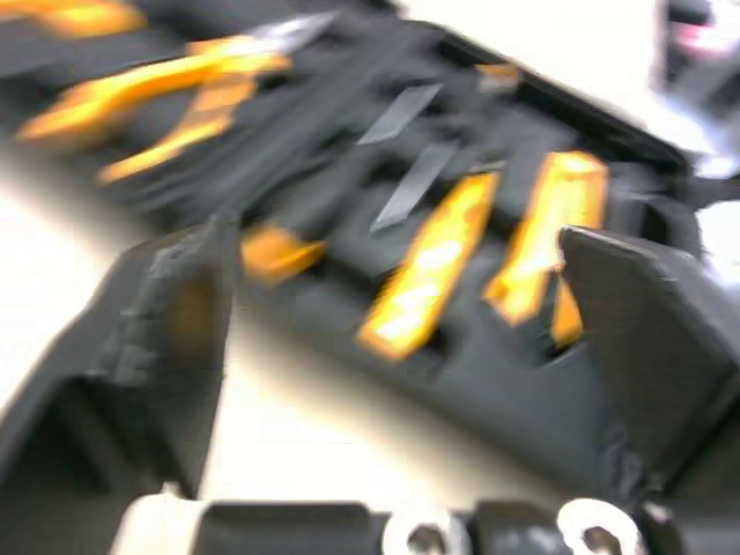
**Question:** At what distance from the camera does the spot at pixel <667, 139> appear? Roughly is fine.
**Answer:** about 26 centimeters

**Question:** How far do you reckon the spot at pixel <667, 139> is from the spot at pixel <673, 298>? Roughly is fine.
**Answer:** about 25 centimeters

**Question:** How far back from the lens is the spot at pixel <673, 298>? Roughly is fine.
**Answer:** about 6 centimeters

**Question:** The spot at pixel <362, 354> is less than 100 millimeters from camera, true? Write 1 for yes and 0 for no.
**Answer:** 0

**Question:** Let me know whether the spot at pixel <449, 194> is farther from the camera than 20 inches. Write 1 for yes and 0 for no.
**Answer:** 0

